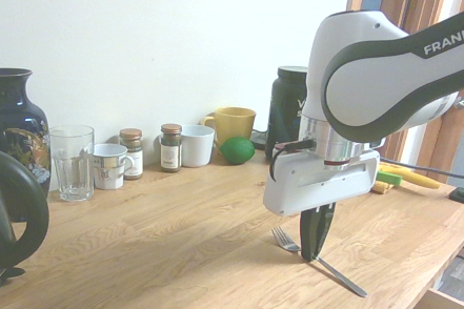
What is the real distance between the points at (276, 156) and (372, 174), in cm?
19.3
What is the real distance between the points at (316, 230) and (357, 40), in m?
0.27
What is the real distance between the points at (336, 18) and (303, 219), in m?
0.28
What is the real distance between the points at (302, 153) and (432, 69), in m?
0.21
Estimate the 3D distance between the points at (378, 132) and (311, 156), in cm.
14.4
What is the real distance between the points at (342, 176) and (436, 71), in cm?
24.6
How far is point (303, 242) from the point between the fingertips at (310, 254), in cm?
2.7
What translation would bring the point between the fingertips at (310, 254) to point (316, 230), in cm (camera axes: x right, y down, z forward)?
-0.1, -4.1, -3.3
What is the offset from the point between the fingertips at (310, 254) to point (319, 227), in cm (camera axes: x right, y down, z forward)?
0.4, -4.5, -3.1
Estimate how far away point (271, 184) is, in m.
0.55
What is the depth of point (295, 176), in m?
0.54
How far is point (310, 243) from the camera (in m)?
0.62
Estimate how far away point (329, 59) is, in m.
0.50
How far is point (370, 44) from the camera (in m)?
0.39
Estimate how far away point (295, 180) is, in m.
0.54
